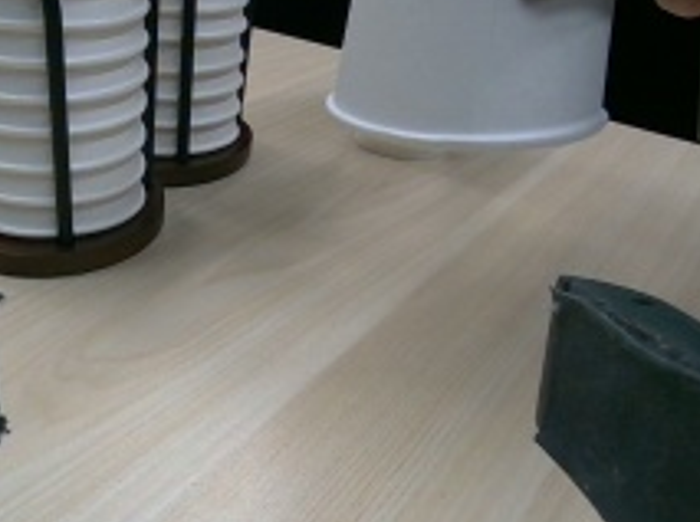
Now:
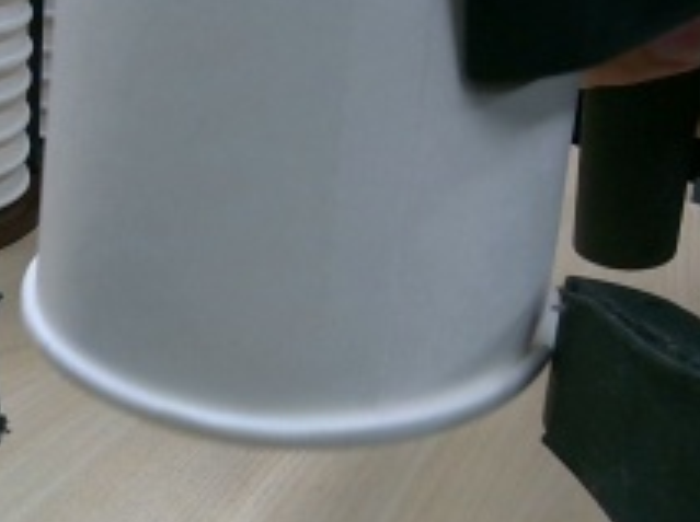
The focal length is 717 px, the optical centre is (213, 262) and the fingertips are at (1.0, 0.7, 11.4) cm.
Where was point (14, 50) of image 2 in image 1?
[133, 75]
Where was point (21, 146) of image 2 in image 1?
[138, 164]
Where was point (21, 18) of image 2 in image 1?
[139, 44]
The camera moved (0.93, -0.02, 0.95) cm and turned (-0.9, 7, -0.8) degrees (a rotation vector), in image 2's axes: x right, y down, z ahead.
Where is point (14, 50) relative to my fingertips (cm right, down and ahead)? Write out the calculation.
In image 1: (133, 75)
Lens distortion: small
With the camera's turn undone = (133, 75) rotated by (0.9, -7, 0.8) degrees = (45, 57)
Shift in x = 45 − 14 = 31 px
Pixels from centre = 45 − 213 = -168 px
Depth = (focal length × move right − pixels from centre × move ahead) ÷ shift = (717 × 0.93 − (-168) × 0.95) ÷ 31 = (666.81 − (-159.6)) ÷ 31 = 826.41 ÷ 31 = 26.7 cm
Right of the camera = (x − centre x) × depth ÷ focal length = (14 − 213) × 26.7 ÷ 717 = -7.4 cm
Down from the camera = (y − centre y) × depth ÷ focal length = (50 − 262) × 26.7 ÷ 717 = -7.9 cm
Offset = (right, down, depth) − fingertips = (-7.4, -7.9, 26.7) − (1.0, 0.7, 11.4) = (-8.4, -8.6, 15.3) cm
Between the fingers? no
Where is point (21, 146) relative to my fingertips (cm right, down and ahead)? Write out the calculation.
In image 1: (138, 164)
Lens distortion: small
With the camera's turn undone = (138, 164) rotated by (0.9, -7, 0.8) degrees = (49, 149)
Shift in x = 49 − 21 = 28 px
Pixels from centre = 49 − 213 = -164 px
Depth = (focal length × move right − pixels from centre × move ahead) ÷ shift = (717 × 0.93 − (-164) × 0.95) ÷ 28 = (666.81 − (-155.8)) ÷ 28 = 822.61 ÷ 28 = 29.4 cm
Right of the camera = (x − centre x) × depth ÷ focal length = (21 − 213) × 29.4 ÷ 717 = -7.9 cm
Down from the camera = (y − centre y) × depth ÷ focal length = (146 − 262) × 29.4 ÷ 717 = -4.8 cm
Offset = (right, down, depth) − fingertips = (-7.9, -4.8, 29.4) − (1.0, 0.7, 11.4) = (-8.9, -5.5, 18.0) cm
Between the fingers? no
